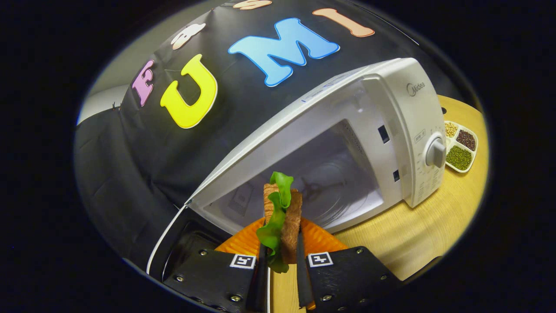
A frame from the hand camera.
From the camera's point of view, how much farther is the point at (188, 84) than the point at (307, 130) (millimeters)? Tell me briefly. Depth-wise, the point at (188, 84) exceeds the point at (307, 130) by 286 millimeters.
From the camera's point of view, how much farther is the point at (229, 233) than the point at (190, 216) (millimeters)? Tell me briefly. Depth-wise, the point at (229, 233) exceeds the point at (190, 216) by 40 millimeters.
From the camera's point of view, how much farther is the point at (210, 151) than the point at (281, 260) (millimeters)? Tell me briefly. Depth-wise, the point at (210, 151) exceeds the point at (281, 260) by 437 millimeters.
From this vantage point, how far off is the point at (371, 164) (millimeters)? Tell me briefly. The range from the camera to the point at (371, 164) is 141 millimeters.
